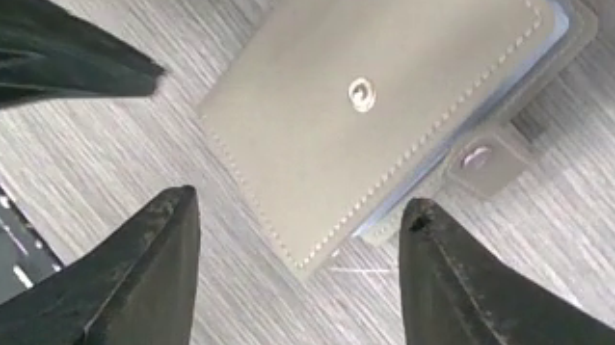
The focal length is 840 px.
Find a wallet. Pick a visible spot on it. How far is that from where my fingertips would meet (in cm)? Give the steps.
Where the fingertips would meet: pixel (295, 214), depth ≈ 14.9 cm
Wallet: pixel (421, 29), depth ≈ 21.7 cm
Ahead = object depth - fingertip depth = 21.7 - 14.9 = 6.8 cm
Right of the fingertips ≈ 3.1 cm
Down from the fingertips ≈ -4.0 cm
Distance = √(ahead² + right² + down²) = √(6.8² + 3.1² + (-4.0)²) = 8.5 cm
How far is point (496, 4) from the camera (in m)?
0.204
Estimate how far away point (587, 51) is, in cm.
24.5
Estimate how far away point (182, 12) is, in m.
0.287
